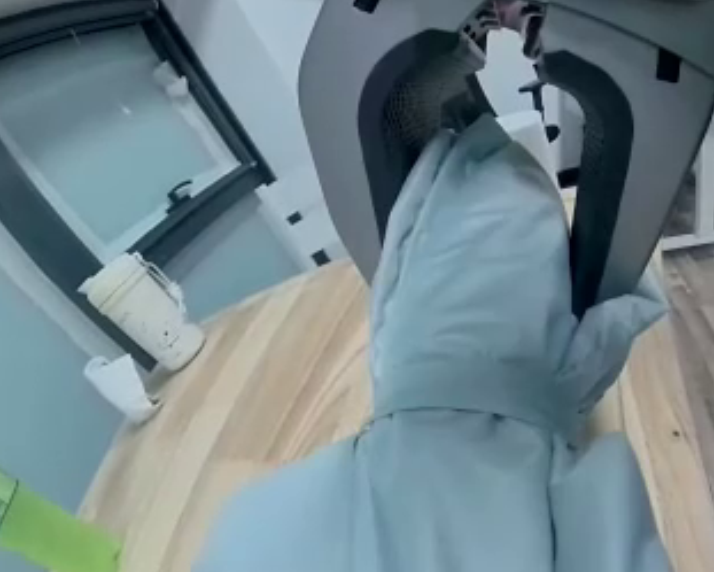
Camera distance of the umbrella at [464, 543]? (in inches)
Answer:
From where the picture was taken, the umbrella at [464, 543] is about 1.9in away.
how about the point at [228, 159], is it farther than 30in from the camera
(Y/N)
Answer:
Y
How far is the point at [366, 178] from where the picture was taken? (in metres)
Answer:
In this image, the depth of the point at [366, 178] is roughly 0.111m.
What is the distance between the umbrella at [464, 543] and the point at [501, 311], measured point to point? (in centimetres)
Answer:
Measured in 3D, the distance from the umbrella at [464, 543] to the point at [501, 311] is 6.8cm.
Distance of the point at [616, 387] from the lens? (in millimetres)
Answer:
The distance from the camera to the point at [616, 387] is 143mm.
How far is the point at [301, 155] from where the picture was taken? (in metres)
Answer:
The camera is separated from the point at [301, 155] by 1.447m.
